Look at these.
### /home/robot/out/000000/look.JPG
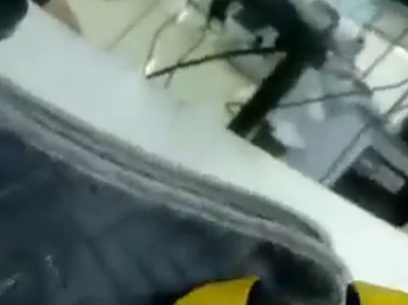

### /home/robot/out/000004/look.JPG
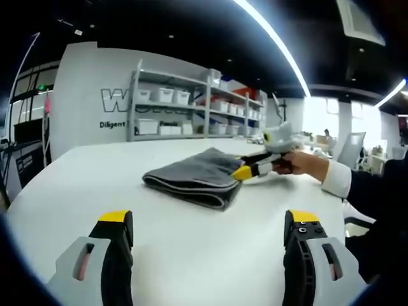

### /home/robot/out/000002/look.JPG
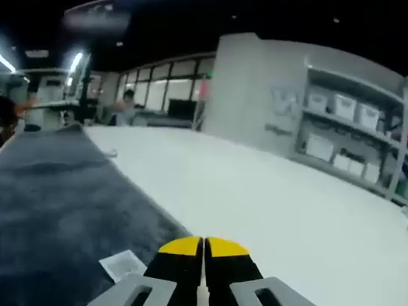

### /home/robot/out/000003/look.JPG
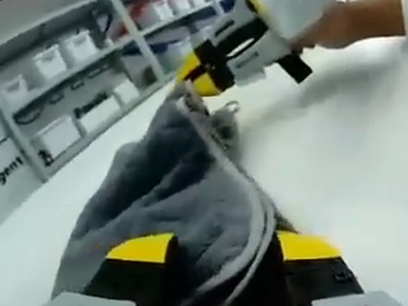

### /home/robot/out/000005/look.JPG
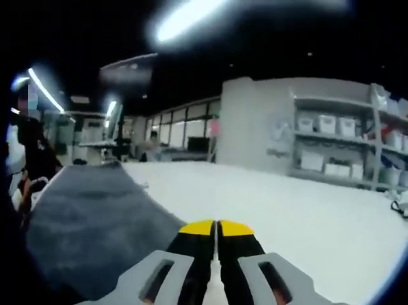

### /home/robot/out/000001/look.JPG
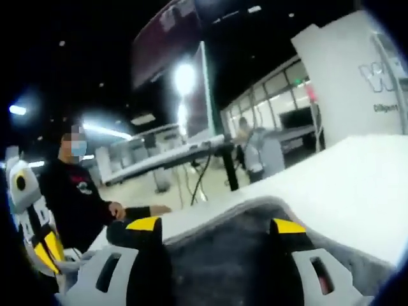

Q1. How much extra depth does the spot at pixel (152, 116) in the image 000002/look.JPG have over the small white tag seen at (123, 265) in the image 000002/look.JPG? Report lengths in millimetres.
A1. 2481 mm.

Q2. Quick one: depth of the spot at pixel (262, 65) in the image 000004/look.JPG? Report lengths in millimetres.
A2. 3126 mm.

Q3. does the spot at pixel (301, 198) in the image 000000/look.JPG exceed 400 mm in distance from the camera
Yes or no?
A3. No.

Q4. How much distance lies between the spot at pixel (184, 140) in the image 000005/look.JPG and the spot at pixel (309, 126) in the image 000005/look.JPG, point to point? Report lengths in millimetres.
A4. 3961 mm.

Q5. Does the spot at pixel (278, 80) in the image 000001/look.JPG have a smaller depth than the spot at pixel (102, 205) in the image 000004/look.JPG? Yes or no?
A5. No.

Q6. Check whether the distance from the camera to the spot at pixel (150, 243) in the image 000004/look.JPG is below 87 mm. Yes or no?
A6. No.

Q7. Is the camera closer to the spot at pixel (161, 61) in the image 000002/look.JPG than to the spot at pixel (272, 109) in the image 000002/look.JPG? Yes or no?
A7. No.

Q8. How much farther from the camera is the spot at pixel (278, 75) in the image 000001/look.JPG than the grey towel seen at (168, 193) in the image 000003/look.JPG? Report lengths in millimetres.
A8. 2786 mm.

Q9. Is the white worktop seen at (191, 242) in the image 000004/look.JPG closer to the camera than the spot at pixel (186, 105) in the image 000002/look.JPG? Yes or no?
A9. Yes.

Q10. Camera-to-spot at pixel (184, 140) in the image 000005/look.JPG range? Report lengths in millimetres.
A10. 4750 mm.

